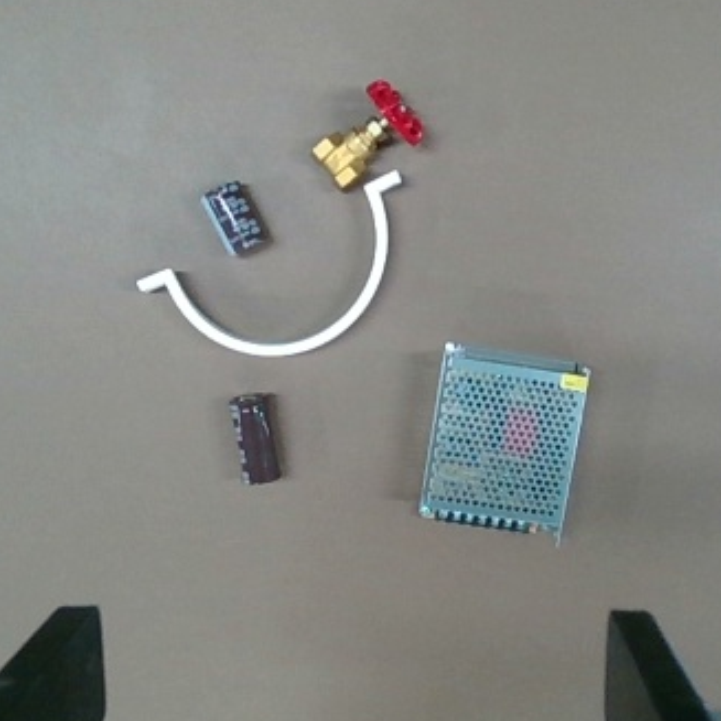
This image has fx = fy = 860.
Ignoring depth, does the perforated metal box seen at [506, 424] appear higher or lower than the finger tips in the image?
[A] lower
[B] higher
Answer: B
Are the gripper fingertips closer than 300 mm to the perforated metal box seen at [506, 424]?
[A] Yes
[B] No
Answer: B
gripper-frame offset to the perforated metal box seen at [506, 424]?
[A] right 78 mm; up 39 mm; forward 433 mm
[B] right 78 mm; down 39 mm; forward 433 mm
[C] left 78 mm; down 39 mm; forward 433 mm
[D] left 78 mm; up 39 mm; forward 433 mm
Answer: B
